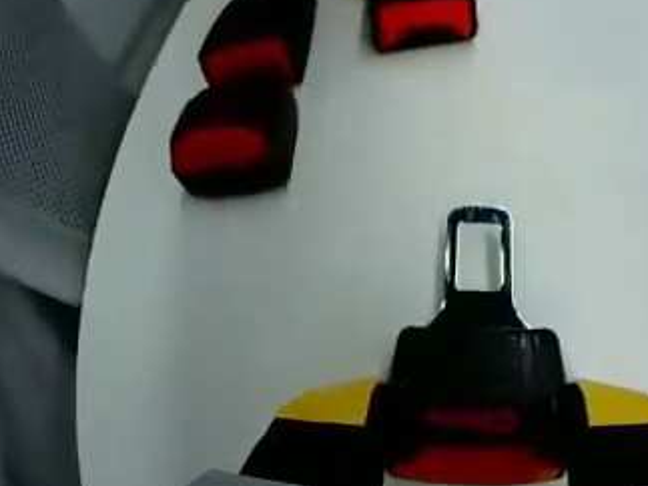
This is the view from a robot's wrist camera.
camera-to-spot at pixel x=440, y=326 distance:
120 mm.
3D distance between the spot at pixel x=129, y=139 and the spot at pixel x=233, y=227:
106 mm.
more distant: the spot at pixel x=418, y=73 or the spot at pixel x=129, y=139:
The spot at pixel x=129, y=139.
